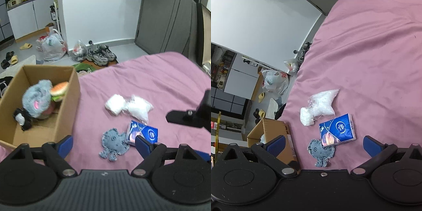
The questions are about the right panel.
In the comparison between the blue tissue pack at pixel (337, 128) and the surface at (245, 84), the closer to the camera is the blue tissue pack at pixel (337, 128).
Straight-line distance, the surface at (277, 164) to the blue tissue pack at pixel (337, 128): 18 centimeters.
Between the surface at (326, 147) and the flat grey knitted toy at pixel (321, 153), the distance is 2 centimeters.
